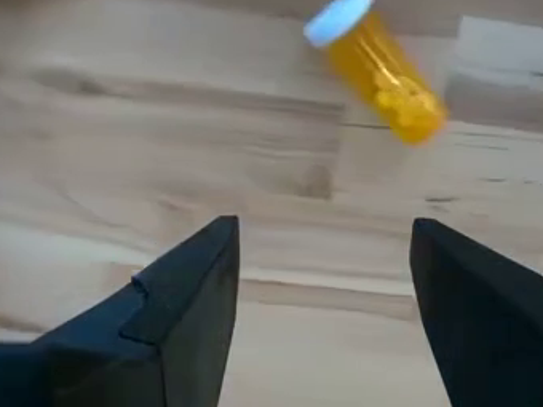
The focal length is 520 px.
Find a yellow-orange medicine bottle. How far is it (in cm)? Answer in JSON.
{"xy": [345, 31], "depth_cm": 19.8}
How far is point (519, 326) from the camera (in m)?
0.07
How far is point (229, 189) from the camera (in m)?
0.23
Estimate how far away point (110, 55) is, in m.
0.21
